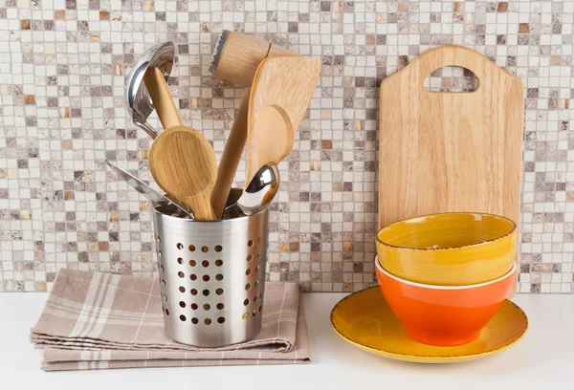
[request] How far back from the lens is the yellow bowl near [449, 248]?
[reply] ~106.3 cm
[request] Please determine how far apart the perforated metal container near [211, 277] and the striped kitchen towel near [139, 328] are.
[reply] ~12.1 cm
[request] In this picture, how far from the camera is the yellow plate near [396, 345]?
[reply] ~111.9 cm
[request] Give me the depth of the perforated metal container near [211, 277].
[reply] ~109.6 cm
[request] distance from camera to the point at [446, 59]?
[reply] ~121.9 cm
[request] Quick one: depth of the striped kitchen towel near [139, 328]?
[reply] ~116.1 cm
